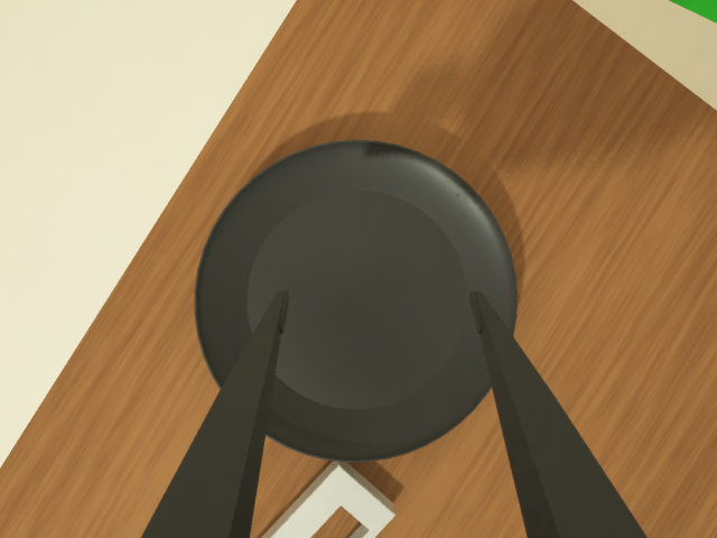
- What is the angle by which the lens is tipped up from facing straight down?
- 5°
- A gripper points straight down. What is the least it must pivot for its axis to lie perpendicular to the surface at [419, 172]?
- 29°
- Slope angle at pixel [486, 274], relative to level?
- 24°
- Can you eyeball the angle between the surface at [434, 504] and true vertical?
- 90°
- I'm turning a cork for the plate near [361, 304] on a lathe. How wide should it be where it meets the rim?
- 17 cm
